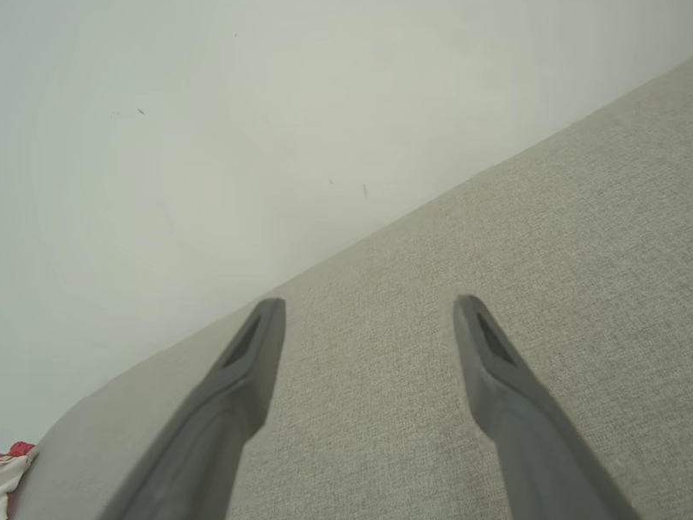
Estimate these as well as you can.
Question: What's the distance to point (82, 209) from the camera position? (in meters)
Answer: 0.67 m.

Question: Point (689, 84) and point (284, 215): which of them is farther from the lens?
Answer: Point (284, 215).

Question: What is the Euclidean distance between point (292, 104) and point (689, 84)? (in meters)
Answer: 0.42 m.

